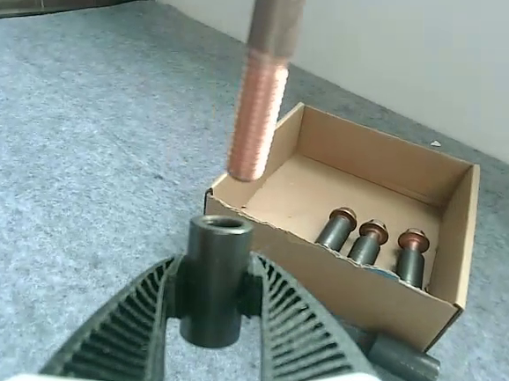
Any idea how wide the loose dark sleeve at 402,358 is?
It measures about 17 millimeters.

Report the depth value at the cardboard box at 451,242.
267 millimeters or so.

distance camera the loose dark sleeve at 402,358
About 213 millimeters.

